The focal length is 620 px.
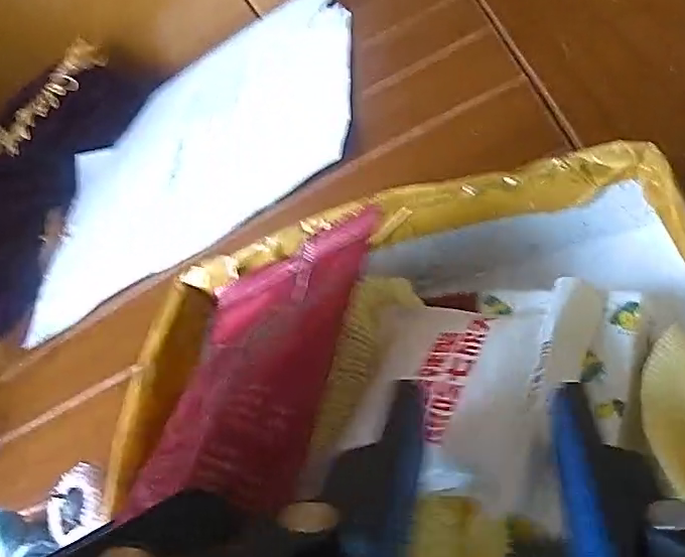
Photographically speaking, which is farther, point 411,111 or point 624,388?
point 411,111

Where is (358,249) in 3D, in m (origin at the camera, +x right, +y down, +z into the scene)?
(0.005, -0.009, 0.184)

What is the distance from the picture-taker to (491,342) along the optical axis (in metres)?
0.15

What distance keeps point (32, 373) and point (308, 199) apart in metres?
0.24

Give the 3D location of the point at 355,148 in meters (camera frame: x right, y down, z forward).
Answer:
(0.006, -0.069, 0.326)

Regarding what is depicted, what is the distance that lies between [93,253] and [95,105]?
0.603 feet

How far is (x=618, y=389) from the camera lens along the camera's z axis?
0.452 ft

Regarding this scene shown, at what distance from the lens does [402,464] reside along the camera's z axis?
9.5cm

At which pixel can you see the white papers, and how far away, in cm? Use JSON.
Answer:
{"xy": [224, 138], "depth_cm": 42.3}

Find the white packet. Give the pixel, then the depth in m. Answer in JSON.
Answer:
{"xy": [465, 379], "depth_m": 0.149}

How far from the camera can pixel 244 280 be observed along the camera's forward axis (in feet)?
0.69

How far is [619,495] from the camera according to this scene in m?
0.08

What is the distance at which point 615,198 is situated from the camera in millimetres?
181

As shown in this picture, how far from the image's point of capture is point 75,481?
0.24 m

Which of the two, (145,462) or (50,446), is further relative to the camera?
(50,446)

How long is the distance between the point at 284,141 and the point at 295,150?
0.02 meters

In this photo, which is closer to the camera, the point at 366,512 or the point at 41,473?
the point at 366,512

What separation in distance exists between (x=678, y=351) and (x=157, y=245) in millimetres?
324

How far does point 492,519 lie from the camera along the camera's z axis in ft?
0.37
